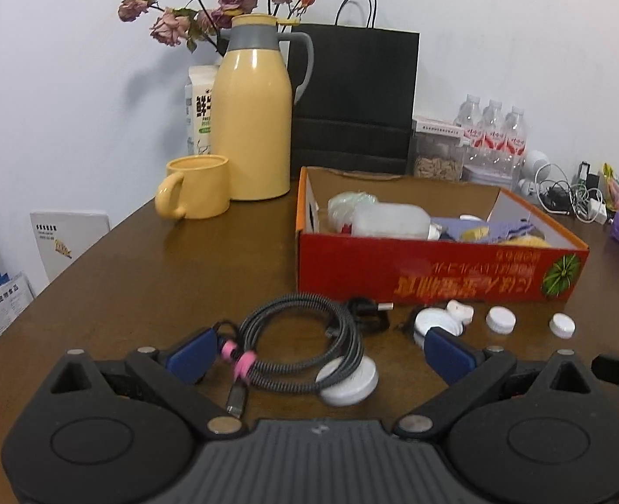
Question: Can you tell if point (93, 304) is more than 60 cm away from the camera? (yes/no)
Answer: no

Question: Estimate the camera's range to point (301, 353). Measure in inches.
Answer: Depth: 9.4 in.

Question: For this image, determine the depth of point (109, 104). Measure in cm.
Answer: About 70.0 cm.

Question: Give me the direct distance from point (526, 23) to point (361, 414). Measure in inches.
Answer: About 35.3 in apart.

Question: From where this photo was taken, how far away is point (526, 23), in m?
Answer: About 0.521 m.

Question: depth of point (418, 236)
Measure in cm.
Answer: Looks like 26.5 cm.

